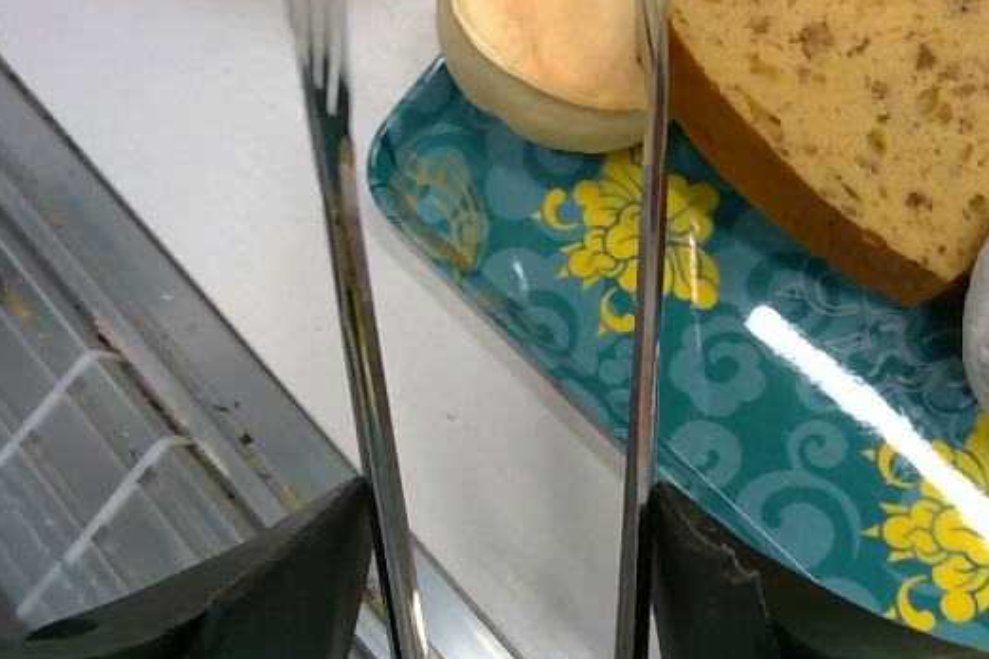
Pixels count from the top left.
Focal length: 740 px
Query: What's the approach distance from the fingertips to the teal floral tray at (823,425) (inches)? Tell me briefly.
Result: Estimated 2.1 inches.
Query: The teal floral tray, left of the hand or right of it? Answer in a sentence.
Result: Pretty sure it's right.
